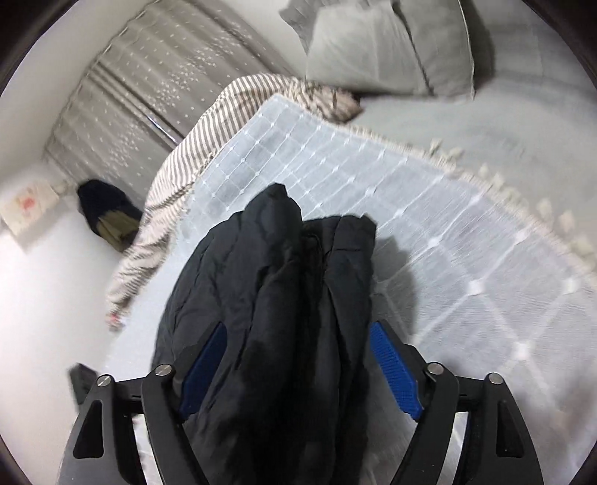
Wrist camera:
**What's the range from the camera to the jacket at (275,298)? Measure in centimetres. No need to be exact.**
13 cm

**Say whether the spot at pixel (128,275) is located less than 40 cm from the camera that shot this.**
No

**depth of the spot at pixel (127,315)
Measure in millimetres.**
929 mm

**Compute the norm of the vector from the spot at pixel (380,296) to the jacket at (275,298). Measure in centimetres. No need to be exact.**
12 cm

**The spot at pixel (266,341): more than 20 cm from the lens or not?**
No

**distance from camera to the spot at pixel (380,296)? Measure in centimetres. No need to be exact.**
21 cm

